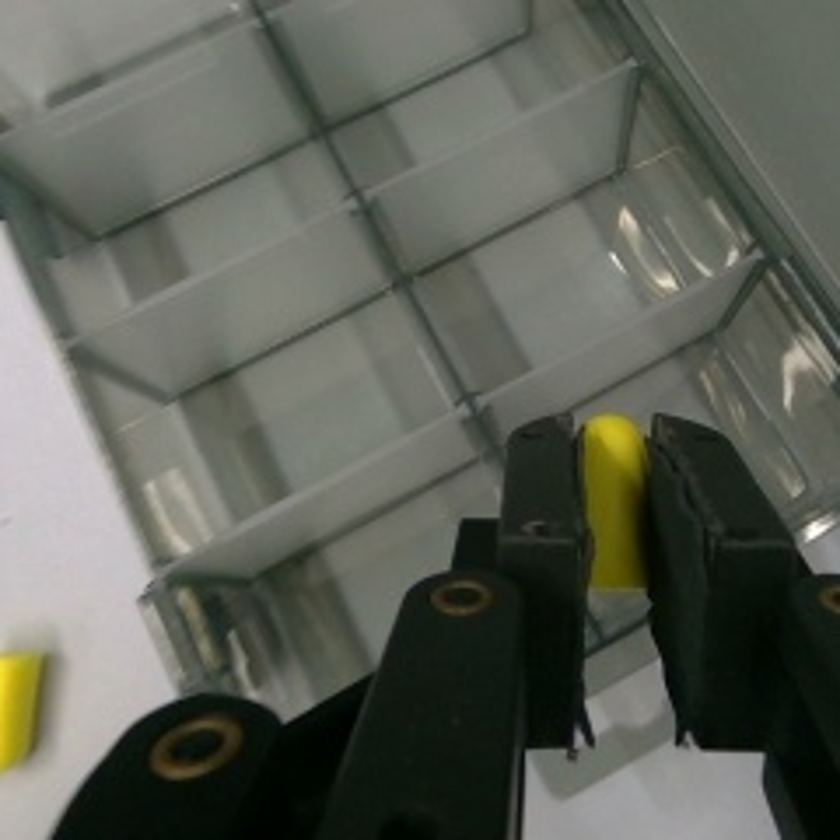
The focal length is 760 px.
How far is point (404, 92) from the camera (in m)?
0.200
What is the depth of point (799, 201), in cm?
19.1
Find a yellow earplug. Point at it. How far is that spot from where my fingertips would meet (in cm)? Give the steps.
Where the fingertips would meet: at (594, 464), depth ≈ 11.2 cm
Yellow earplug: at (8, 673), depth ≈ 16.1 cm
Forward = object depth - fingertip depth = 16.1 - 11.2 = 4.9 cm
Right of the fingertips ≈ -12.1 cm
Down from the fingertips ≈ 4.8 cm
Straight-line distance = √(forward² + right² + down²) = √(4.9² + (-12.1)² + 4.8²) = 13.9 cm
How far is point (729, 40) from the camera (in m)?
0.202
